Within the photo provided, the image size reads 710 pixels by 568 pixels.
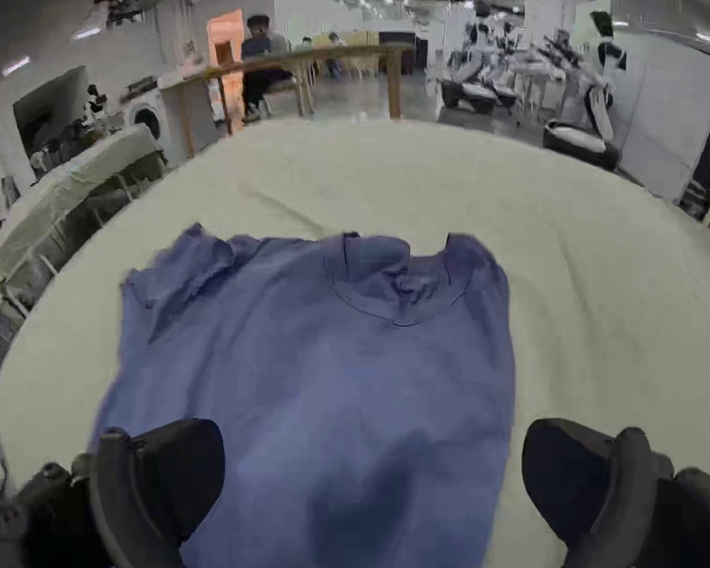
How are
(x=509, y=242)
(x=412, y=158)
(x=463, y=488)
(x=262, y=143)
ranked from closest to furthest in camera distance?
(x=463, y=488) → (x=509, y=242) → (x=412, y=158) → (x=262, y=143)

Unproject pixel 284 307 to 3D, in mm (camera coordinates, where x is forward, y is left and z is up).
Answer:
(246, 66, -22)

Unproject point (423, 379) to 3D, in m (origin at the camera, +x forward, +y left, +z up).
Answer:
(0.188, -0.050, -0.071)

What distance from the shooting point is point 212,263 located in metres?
0.276

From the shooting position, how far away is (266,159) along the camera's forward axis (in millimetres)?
565

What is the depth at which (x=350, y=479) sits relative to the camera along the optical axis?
0.147 meters

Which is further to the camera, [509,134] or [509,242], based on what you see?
[509,134]

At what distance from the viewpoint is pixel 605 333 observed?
8.53 inches

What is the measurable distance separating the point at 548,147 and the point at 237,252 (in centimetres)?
258.5

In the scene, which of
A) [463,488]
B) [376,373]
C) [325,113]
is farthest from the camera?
[325,113]

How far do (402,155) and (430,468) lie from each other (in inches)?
22.08

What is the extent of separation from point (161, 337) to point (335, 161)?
1.464 ft

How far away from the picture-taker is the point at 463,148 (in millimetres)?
586

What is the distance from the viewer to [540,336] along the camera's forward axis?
0.733ft

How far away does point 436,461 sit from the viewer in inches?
5.72

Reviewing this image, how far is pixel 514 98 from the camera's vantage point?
121.84 inches

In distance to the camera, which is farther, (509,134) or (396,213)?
(509,134)

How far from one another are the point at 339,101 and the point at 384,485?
14.211ft

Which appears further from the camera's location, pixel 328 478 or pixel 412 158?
pixel 412 158

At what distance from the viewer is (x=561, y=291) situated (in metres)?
0.262

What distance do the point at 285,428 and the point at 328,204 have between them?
31.7cm

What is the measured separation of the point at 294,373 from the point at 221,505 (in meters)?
0.122

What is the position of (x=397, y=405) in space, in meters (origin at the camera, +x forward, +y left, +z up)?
(0.177, -0.029, -0.086)
